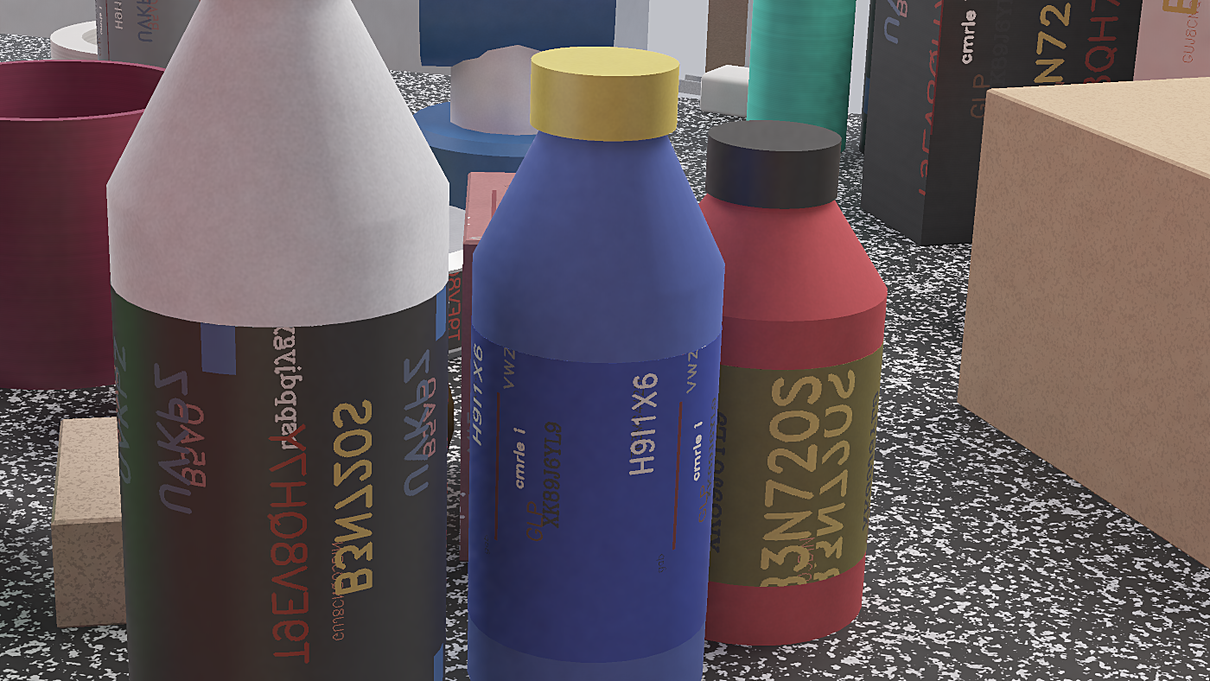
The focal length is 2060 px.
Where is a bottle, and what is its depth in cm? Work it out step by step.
Position in the image: (594, 388)
Edges: (471, 362), (719, 366)
Span in pixels = sqrt((719 - 471)^2 + (366 - 362)^2) = 248 px
Actual span: about 5.1 cm
Depth = focal length * actual span / span in pixels = 2060 * 5.1 / 248 = 42.4 cm
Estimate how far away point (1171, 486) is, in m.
0.530
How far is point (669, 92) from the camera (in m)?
0.409
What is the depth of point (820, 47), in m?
0.901
